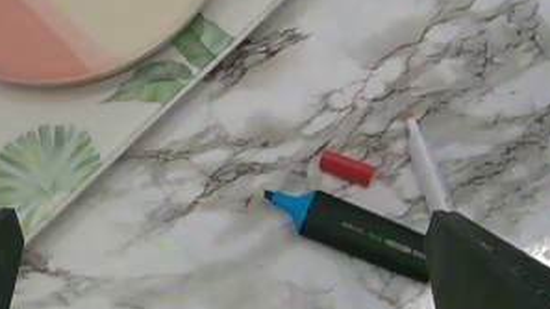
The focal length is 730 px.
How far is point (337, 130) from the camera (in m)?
0.43
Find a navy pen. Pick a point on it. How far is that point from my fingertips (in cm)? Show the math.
Where the fingertips would meet: at (222, 231), depth ≈ 14.9 cm
Navy pen: at (332, 222), depth ≈ 38.7 cm
Ahead = object depth - fingertip depth = 38.7 - 14.9 = 23.8 cm
Right of the fingertips ≈ 4.9 cm
Down from the fingertips ≈ 2.5 cm
Straight-line distance = √(ahead² + right² + down²) = √(23.8² + 4.9² + 2.5²) = 24.4 cm
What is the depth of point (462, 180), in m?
0.41
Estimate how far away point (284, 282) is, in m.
0.39
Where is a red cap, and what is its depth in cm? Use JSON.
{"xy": [332, 163], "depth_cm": 40.9}
